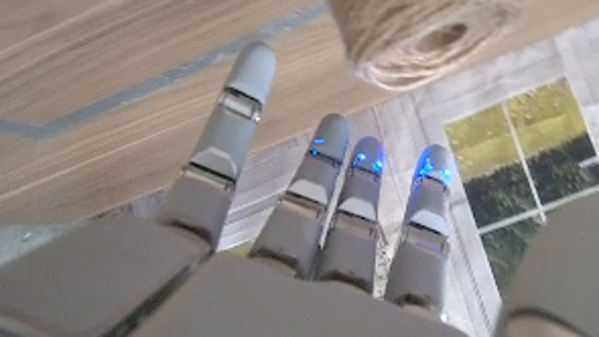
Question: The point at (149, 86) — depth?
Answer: It's roughly 367 millimetres from the lens.

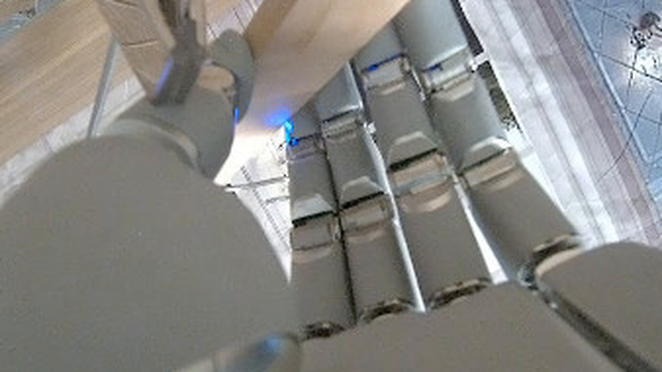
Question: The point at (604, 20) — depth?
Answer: It's roughly 555 millimetres from the lens.

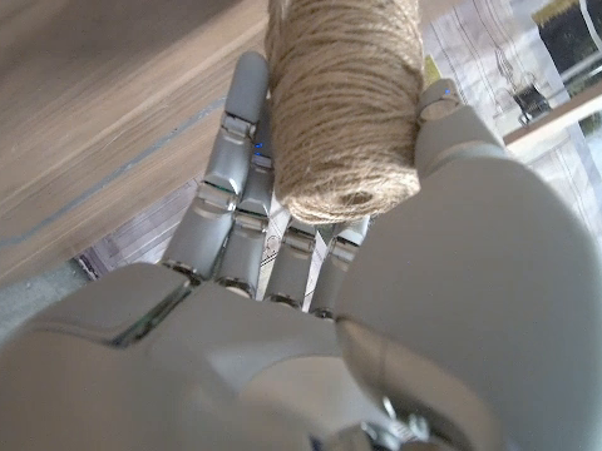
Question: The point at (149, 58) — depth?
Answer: It's roughly 186 millimetres from the lens.

